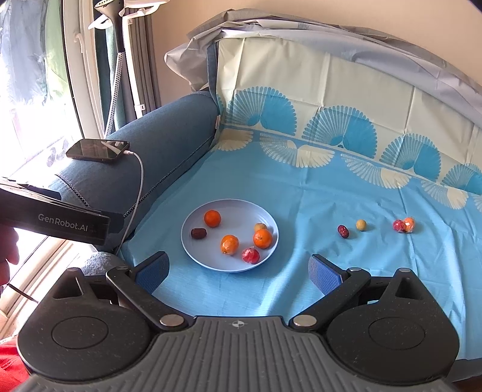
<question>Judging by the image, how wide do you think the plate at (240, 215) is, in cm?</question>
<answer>19.6 cm</answer>
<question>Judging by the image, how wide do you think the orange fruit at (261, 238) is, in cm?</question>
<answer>3.7 cm</answer>
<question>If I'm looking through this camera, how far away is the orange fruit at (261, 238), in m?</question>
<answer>0.427 m</answer>
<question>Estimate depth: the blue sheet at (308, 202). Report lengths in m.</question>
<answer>0.553 m</answer>
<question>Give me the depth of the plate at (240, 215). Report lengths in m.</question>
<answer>0.505 m</answer>
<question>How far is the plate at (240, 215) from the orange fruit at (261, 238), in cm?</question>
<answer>9.6 cm</answer>
